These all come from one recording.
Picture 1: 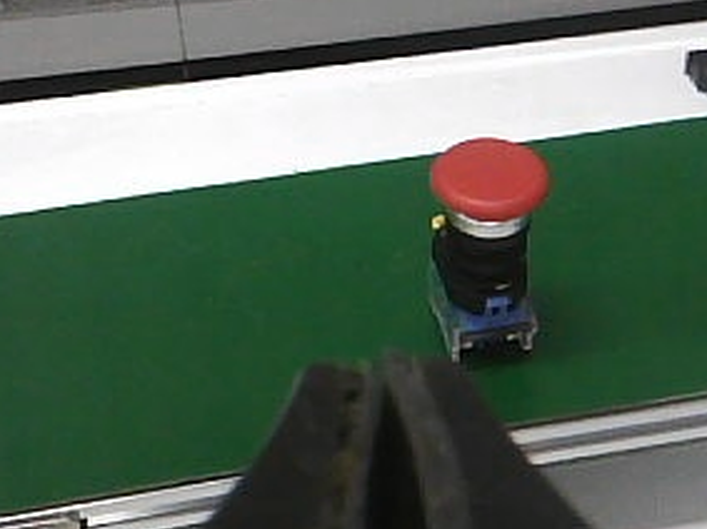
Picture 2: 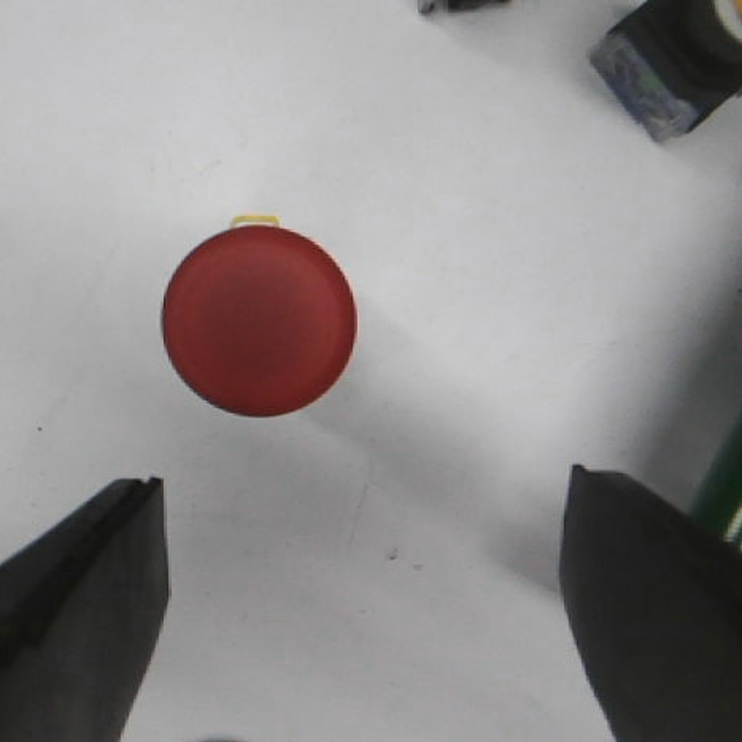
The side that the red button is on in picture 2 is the left.
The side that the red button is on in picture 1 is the right.
